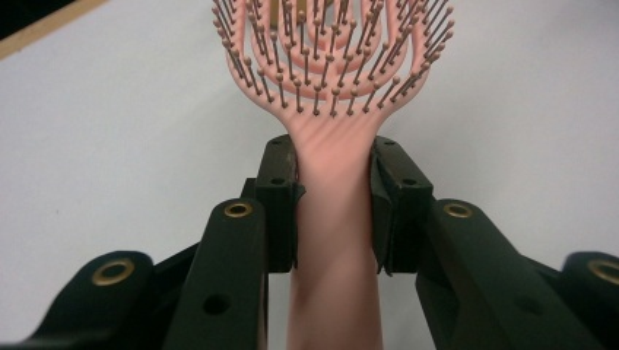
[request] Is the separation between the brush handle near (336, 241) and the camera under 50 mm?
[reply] Nope
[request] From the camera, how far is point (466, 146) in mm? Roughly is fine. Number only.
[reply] 165
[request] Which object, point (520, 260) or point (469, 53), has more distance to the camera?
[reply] point (469, 53)
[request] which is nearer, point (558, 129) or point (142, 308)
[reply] point (142, 308)
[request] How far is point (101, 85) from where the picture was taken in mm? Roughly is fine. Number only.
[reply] 251
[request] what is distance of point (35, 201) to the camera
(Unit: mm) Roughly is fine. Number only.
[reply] 195
